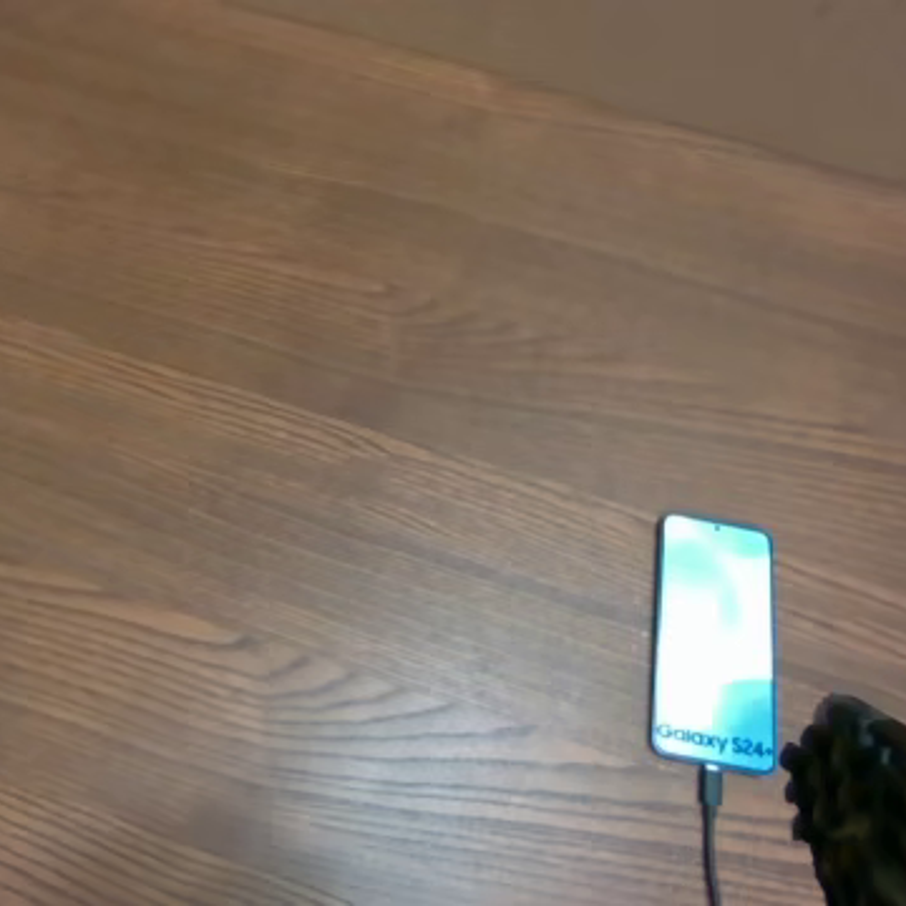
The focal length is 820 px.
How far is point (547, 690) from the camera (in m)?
0.507
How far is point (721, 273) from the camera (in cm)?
65.1
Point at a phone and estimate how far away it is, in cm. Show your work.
Position in the image: (715, 554)
Edges: (714, 519), (714, 763)
Size in pixels = 763 - 519 = 244 px
Physical size ≈ 15.8 cm
Depth = focal length × physical size / size in pixels = 820 × 15.8 / 244 = 53.1 cm
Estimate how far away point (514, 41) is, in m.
0.701
